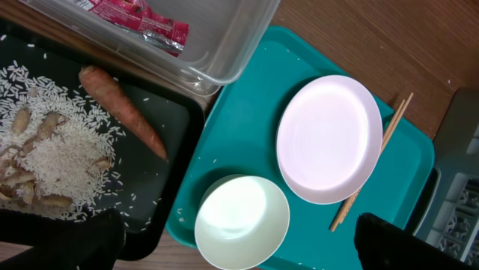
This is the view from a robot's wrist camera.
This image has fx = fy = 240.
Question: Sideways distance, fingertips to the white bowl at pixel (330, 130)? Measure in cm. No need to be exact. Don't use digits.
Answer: Right: fourteen centimetres

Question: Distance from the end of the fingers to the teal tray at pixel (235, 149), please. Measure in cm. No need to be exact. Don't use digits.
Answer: Twenty-three centimetres

